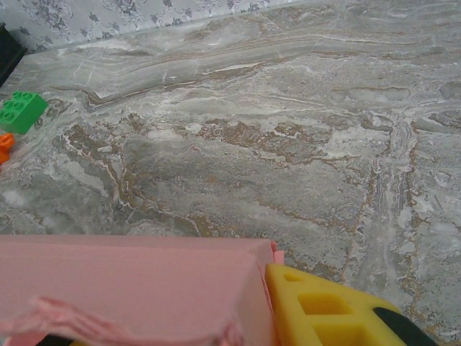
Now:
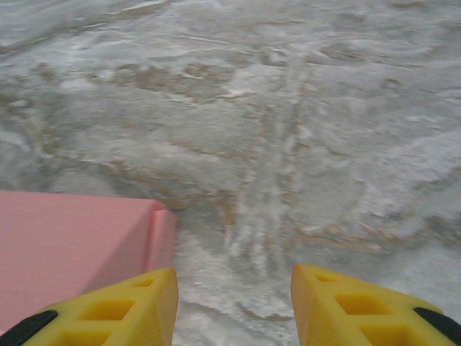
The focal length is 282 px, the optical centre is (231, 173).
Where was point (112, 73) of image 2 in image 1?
[199, 126]
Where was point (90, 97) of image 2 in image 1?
[175, 148]
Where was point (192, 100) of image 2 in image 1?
[284, 159]
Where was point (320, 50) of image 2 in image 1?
[429, 116]
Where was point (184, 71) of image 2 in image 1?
[275, 129]
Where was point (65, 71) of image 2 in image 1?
[153, 122]
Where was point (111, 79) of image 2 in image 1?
[198, 132]
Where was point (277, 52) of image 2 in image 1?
[379, 117]
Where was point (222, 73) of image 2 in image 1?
[318, 133]
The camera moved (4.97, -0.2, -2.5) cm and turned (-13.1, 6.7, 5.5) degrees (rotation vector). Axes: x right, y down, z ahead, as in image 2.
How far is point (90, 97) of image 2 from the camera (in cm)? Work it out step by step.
Match in image 1: (175, 148)
Lens distortion: small
With the camera's turn undone = (175, 148) rotated by (13.1, -6.7, -5.5) degrees = (131, 86)
Parallax in x = 131 - 90 = 41 px
Pixels from centre = 131 - 231 = -100 px
Depth = (focal length * move right - pixels from centre * move ahead) / parallax = (282 * 4.97 - (-100) * (-2.5)) / 41 = (1401.54 - 250) / 41 = 1151.54 / 41 = 28.1 cm
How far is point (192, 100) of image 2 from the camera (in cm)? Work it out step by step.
Match in image 1: (284, 159)
Lens distortion: small
With the camera's turn undone = (284, 159) rotated by (13.1, -6.7, -5.5) degrees = (247, 90)
Parallax in x = 247 - 192 = 55 px
Pixels from centre = 247 - 231 = 16 px
Depth = (focal length * move right - pixels from centre * move ahead) / parallax = (282 * 4.97 - 16 * (-2.5)) / 55 = (1401.54 - (-40)) / 55 = 1441.54 / 55 = 26.2 cm
